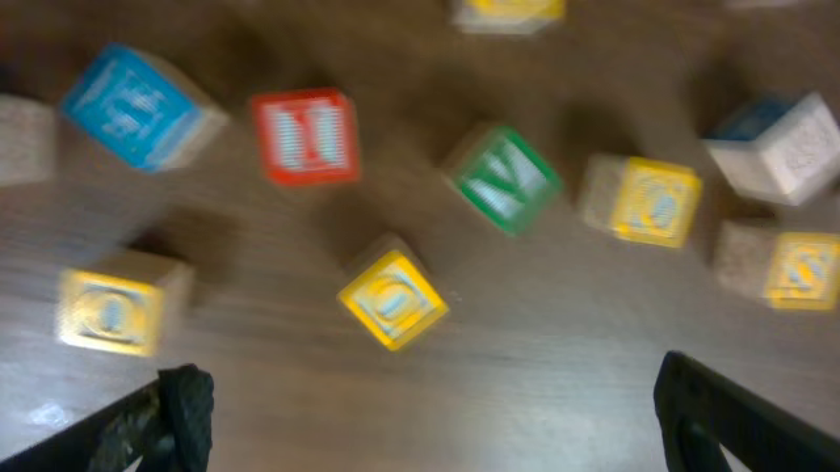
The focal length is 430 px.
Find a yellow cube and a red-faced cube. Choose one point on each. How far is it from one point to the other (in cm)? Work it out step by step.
Yellow cube: pixel (391, 299), depth: about 16.8 cm
Red-faced cube: pixel (307, 117), depth: about 14.9 cm
Offset in the image plane: about 7.2 cm
Depth offset = 16.8 - 14.9 = 1.9 cm
Total distance = sqrt(offset in the image plane^2 + depth offset^2) = sqrt(7.2^2 + 1.9^2) = 7.4 cm
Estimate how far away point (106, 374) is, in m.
0.194
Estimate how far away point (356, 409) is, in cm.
21.3
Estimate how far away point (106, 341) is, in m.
0.158
